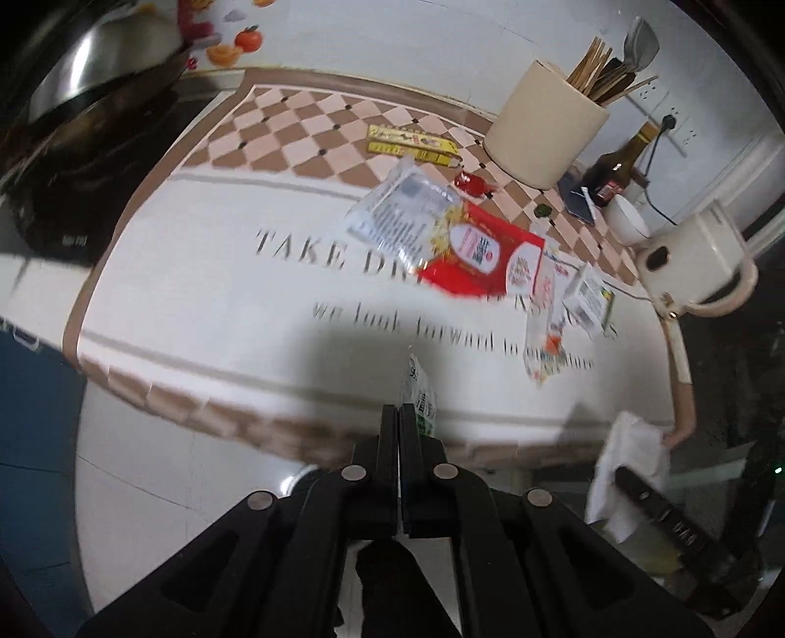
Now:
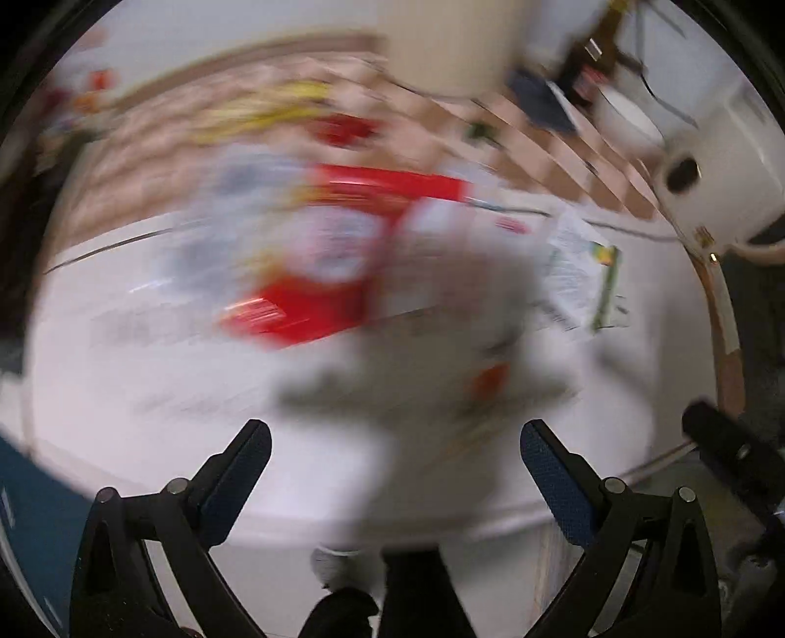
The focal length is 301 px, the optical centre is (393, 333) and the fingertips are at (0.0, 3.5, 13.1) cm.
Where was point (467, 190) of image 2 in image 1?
[540, 244]
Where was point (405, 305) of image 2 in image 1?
[514, 293]
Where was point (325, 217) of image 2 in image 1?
[473, 234]
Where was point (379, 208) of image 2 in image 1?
[499, 239]
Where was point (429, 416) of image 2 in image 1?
[525, 353]
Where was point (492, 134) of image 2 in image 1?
[549, 213]
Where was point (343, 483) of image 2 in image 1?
[483, 381]
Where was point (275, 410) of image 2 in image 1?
[445, 330]
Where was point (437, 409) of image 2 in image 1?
[529, 350]
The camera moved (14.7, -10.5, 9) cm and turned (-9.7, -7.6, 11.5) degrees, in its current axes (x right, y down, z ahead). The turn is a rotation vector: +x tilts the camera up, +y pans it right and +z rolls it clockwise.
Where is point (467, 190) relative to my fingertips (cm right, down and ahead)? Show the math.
In image 1: (540, 244)
Lens distortion: too large to triangulate
Estimated depth ≈ 21.0 cm
Right of the camera ≈ 5.8 cm
Down from the camera ≈ -11.0 cm
From the fingertips = (right, down, depth) - fingertips = (5.8, -11.0, 21.0) - (0.0, 3.5, 13.1) = (5.8, -14.5, 7.9) cm
Is that point where the fingertips would close? no
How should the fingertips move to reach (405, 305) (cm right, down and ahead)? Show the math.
In image 1: (514, 293)
Lens distortion: too large to triangulate
Estimated depth ≈ 18.3 cm
Right of the camera = (x - centre x) × depth / focal length = (405 - 393) × 18.3 / 301 = 0.7 cm
Down from the camera = (y - centre y) × depth / focal length = (305 - 333) × 18.3 / 301 = -1.7 cm
From the fingertips = (right, down, depth) - fingertips = (0.7, -1.7, 18.3) - (0.0, 3.5, 13.1) = (0.7, -5.2, 5.2) cm
Is that point where the fingertips would close? no
